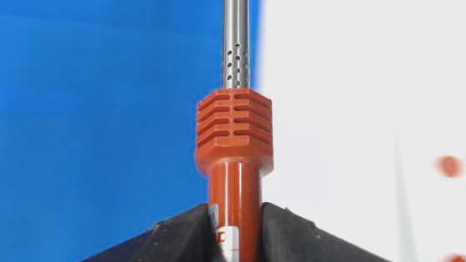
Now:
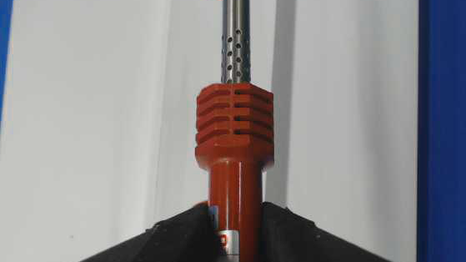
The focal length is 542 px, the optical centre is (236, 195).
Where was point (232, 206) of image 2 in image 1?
moved
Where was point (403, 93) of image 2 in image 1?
out of view
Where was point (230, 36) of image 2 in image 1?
moved
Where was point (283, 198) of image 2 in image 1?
out of view
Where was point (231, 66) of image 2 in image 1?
moved
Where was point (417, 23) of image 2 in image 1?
out of view
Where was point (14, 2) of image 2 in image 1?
hidden
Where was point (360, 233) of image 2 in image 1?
out of view
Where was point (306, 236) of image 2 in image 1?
on the gripper
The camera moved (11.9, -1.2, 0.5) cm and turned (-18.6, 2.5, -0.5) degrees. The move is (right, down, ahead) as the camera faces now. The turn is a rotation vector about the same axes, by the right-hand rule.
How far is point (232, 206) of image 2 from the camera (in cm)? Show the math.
In image 1: it moved, so can't triangulate
Estimated depth ≈ 15.2 cm
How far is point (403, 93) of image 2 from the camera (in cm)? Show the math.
In image 1: out of view, so can't triangulate
Estimated depth ≈ 31.4 cm
